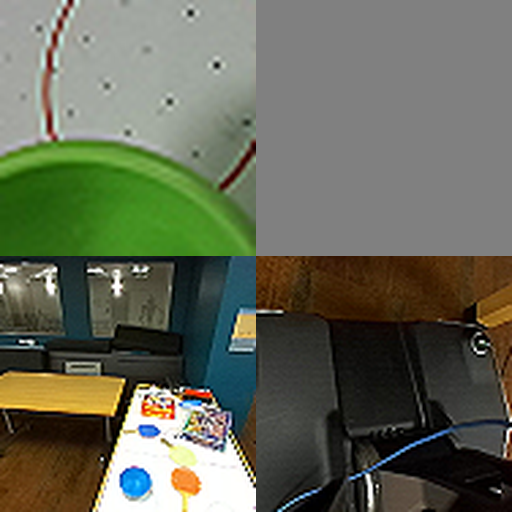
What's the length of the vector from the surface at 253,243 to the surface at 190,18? ~11.0 centimetres
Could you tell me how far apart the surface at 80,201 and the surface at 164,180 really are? ~3.8 centimetres
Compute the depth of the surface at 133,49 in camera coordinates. ~20.9 centimetres
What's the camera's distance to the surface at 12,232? ~14.4 centimetres
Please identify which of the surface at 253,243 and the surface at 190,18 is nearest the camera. the surface at 253,243
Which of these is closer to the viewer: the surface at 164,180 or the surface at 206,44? the surface at 164,180
